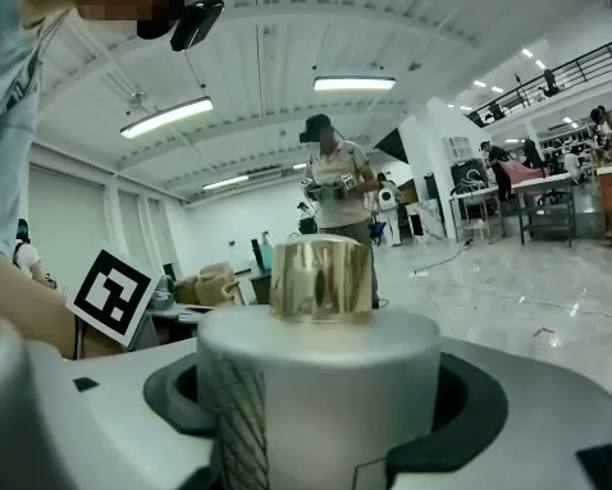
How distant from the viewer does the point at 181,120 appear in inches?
83.90

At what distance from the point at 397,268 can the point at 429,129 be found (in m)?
2.597

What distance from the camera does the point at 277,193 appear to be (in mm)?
4707

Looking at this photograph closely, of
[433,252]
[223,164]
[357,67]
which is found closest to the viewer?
[357,67]

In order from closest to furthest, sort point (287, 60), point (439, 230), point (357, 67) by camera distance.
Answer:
point (287, 60) → point (357, 67) → point (439, 230)

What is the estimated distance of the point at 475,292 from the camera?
1.310m

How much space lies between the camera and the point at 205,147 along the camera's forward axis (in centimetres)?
299.4

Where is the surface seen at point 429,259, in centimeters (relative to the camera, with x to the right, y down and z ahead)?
(168.8, 20.3, 235.5)

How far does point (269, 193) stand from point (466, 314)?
4.522 meters

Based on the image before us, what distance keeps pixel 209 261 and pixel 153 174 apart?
245.4 cm

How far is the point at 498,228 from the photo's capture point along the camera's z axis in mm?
2120

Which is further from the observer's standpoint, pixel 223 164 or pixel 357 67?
pixel 223 164

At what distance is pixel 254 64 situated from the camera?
158.5cm

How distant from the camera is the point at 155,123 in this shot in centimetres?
166.4

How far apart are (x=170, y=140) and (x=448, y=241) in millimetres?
4747

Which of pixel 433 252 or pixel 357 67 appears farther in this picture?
pixel 433 252

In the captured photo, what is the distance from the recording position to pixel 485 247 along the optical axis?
6.516 feet

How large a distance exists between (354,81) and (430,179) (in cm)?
222.8

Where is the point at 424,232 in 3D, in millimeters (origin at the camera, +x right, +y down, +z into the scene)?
(2047, -215, 3001)

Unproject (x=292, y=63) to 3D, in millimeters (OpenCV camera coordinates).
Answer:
(-189, -2025, 1681)

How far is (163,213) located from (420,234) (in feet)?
18.290

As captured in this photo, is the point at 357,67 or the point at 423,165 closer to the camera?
the point at 357,67

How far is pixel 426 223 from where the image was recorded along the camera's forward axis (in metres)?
2.991
